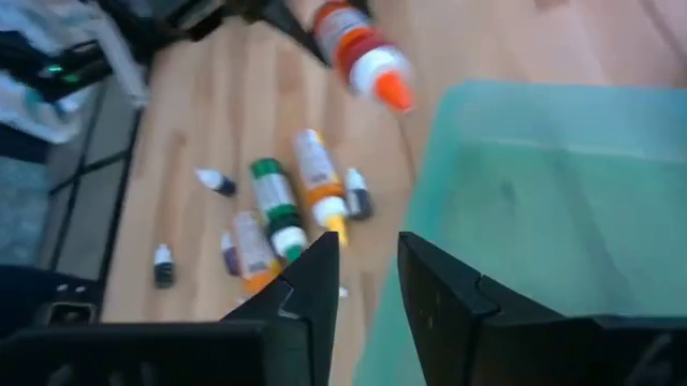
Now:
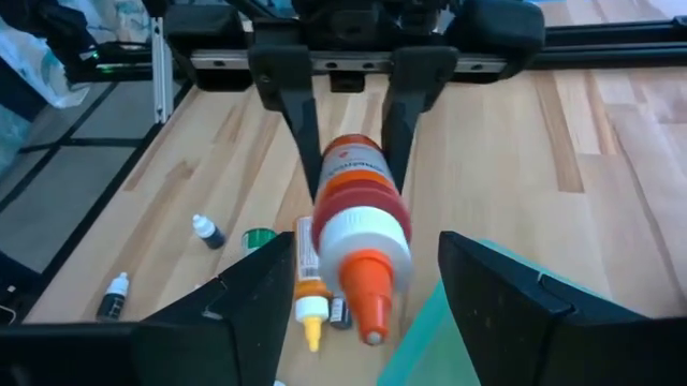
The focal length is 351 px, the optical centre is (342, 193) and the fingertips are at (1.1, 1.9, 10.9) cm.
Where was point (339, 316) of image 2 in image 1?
[357, 208]
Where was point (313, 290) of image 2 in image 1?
[325, 193]
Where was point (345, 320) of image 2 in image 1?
[363, 208]
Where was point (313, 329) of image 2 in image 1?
[338, 226]
